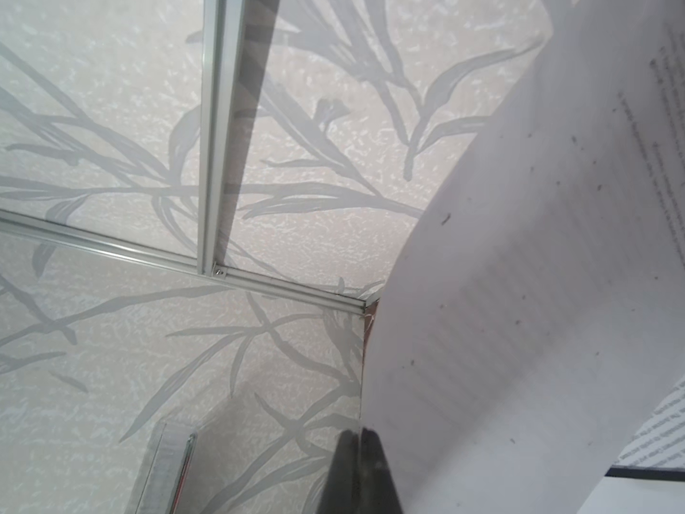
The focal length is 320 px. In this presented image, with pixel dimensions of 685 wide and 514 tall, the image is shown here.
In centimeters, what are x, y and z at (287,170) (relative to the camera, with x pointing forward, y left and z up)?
(48.1, 8.1, 11.9)

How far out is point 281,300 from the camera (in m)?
0.821

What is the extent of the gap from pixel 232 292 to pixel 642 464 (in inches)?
29.04

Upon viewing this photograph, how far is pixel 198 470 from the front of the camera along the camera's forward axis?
63.8 cm

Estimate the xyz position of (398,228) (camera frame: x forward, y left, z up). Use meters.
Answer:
(0.575, -0.099, 0.048)

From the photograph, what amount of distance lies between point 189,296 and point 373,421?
2.432 ft

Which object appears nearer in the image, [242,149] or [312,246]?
[242,149]

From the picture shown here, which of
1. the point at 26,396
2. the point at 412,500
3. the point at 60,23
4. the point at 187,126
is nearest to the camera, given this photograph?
the point at 412,500

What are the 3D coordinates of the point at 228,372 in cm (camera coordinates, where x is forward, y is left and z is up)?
(71.9, 24.9, -23.6)

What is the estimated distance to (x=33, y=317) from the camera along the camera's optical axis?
0.635 m

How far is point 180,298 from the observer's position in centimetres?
73.9

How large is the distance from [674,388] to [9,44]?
0.694 metres

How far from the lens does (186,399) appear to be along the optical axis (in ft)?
2.211

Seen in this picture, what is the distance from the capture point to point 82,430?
600 mm

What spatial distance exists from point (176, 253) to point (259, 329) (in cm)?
24.4

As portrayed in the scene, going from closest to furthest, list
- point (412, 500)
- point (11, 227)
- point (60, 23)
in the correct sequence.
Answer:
1. point (412, 500)
2. point (60, 23)
3. point (11, 227)

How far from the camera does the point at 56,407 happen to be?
59.9 centimetres

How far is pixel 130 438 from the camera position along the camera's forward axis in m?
0.619

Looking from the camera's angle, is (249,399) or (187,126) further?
(249,399)

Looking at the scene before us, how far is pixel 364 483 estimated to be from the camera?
7.1 centimetres

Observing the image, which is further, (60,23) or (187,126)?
(187,126)

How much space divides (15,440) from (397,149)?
0.767m

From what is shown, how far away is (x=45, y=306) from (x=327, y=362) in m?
0.580
